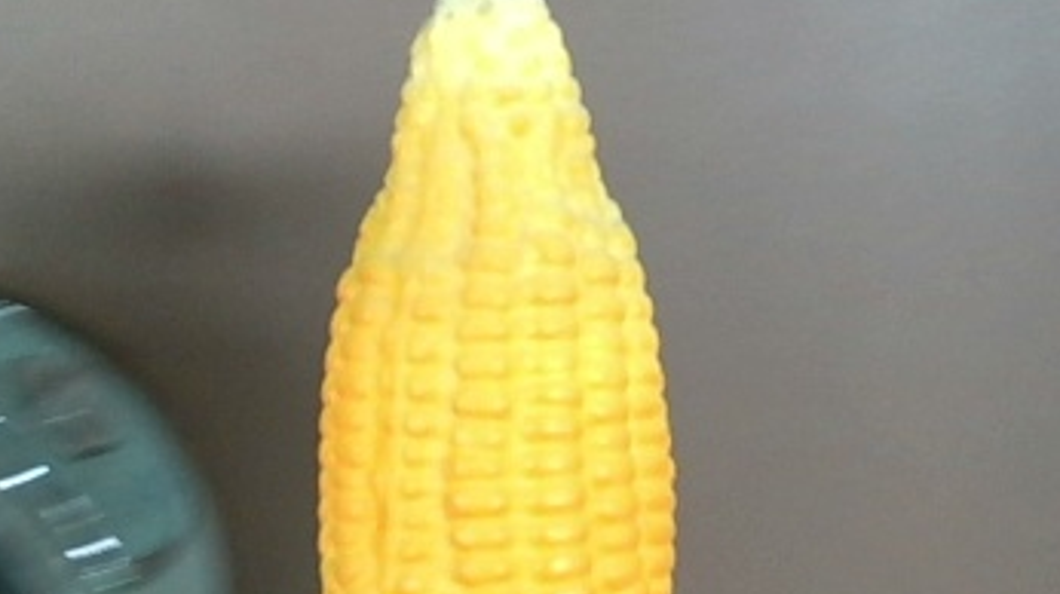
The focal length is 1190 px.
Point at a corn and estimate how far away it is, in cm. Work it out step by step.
Position in the image: (494, 411)
Edge pixels: (323, 483), (672, 483)
Apparent size = 672 - 323 = 349 px
Actual size ≈ 4.1 cm
Depth = focal length × actual size / apparent size = 1190 × 4.1 / 349 = 14.0 cm
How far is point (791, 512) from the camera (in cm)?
48.2
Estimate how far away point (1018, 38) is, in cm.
44.9
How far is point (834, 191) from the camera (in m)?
0.459
